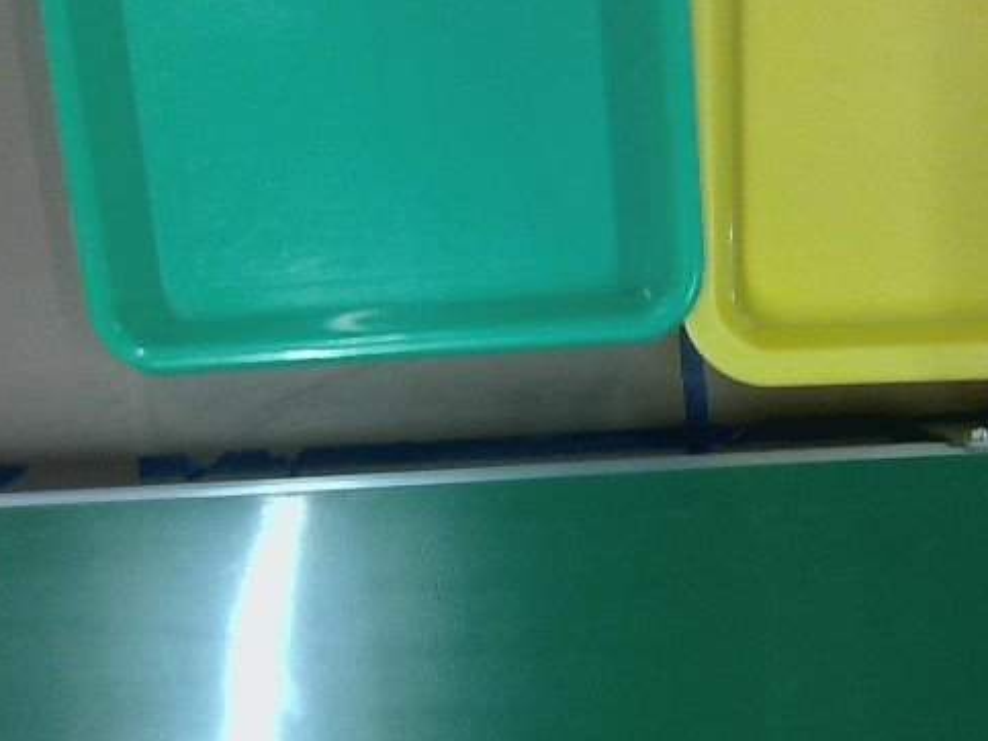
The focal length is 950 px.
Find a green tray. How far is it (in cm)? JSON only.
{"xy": [318, 177], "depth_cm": 39.1}
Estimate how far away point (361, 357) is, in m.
0.38
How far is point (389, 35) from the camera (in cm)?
38.1
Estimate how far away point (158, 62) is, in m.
0.38
